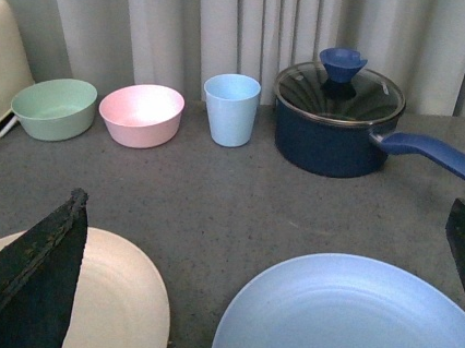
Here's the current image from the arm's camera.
[request] how far ahead along the gripper direction is the light blue plate at (321, 310)
Use millimeters.
[reply] 165mm ahead.
[request] Current distance from fingertips to the long handle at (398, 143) in millimeters?
[reply] It's 436mm.
[request] What translation, sideways and vertical only, points the jaws at the light blue plate at (321, 310) in millimeters?
[reply] Translate 73mm to the right and 268mm down.
